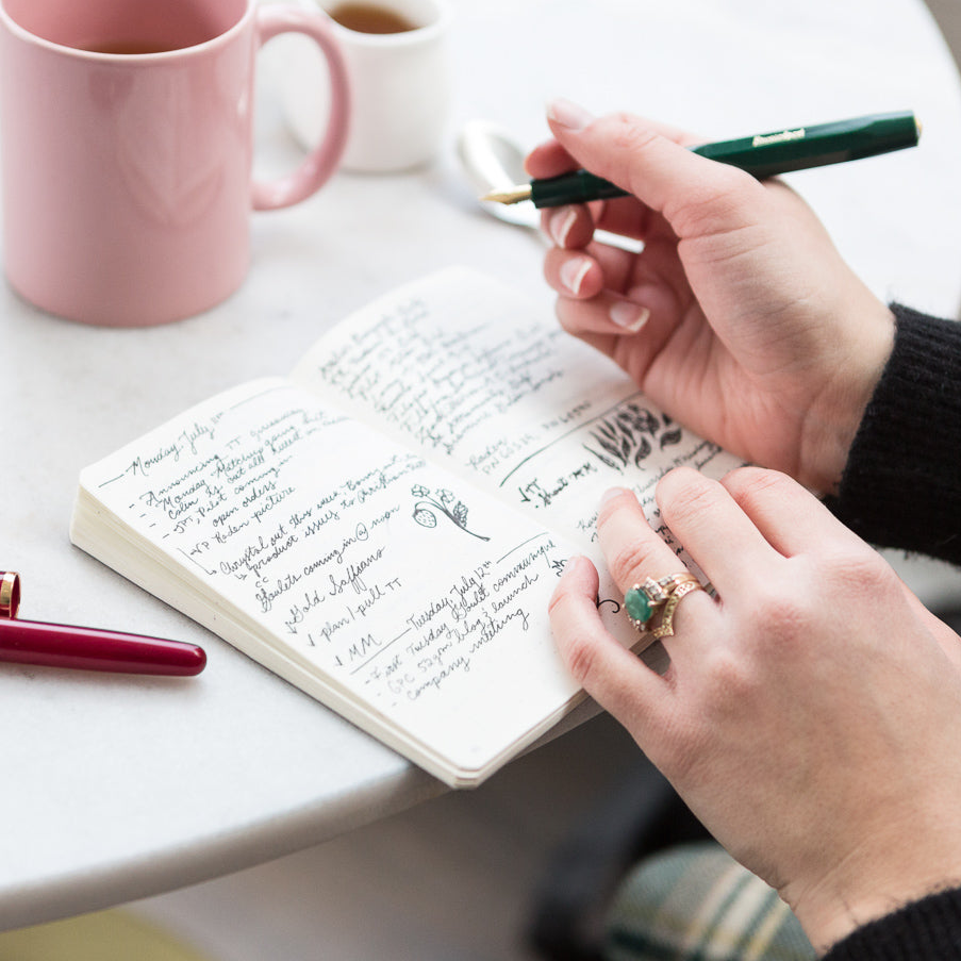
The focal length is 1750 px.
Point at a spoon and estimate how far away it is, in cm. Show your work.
Pixel: (507, 174)
Opposite edges: (459, 136), (639, 250)
Span in pixels = sqrt((639 - 459)**2 + (250 - 136)**2) = 213 px
Real span ~ 7.5 cm
Depth = focal length * real span / span in pixels = 1750 * 7.5 / 213 = 61.6 cm
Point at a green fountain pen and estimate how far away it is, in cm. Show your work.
Pixel: (746, 155)
Opposite edges: (481, 197), (922, 127)
Span in pixels = sqrt((922 - 481)**2 + (197 - 127)**2) = 447 px
Real span ~ 13.3 cm
Depth = focal length * real span / span in pixels = 1750 * 13.3 / 447 = 52.1 cm
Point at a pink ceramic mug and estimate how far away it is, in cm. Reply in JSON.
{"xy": [137, 129], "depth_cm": 50.3}
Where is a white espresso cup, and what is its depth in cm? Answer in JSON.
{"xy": [374, 60], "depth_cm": 59.8}
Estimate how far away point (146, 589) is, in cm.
46.9
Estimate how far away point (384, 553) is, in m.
0.473
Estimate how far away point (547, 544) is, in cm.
48.3
